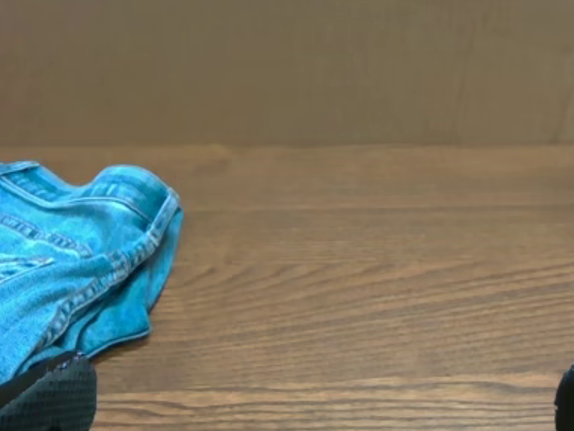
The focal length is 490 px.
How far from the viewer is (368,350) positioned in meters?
0.33

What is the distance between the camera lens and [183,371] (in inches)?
12.40

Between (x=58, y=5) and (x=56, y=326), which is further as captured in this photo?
(x=58, y=5)

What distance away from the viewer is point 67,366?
9.1 centimetres

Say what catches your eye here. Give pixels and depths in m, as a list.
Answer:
- brown cardboard wall [329, 26]: 0.540 m

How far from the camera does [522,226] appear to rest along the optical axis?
0.45m

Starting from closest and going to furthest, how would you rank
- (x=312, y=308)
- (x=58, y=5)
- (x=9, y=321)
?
(x=9, y=321)
(x=312, y=308)
(x=58, y=5)

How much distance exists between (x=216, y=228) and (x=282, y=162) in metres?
0.15

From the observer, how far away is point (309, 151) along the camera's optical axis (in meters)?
0.60

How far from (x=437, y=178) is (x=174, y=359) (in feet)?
1.15

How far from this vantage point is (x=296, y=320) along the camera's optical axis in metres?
0.35

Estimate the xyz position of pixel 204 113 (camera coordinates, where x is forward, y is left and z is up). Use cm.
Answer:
(59.7, 9.8, 12.2)

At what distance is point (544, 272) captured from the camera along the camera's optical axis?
15.43 inches

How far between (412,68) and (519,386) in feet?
1.28

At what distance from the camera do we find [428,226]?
45.4 cm

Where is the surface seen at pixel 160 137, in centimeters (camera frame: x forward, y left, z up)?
(61.3, 15.3, 9.5)

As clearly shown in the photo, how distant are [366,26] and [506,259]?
0.30m

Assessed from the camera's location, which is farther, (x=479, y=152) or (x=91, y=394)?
(x=479, y=152)
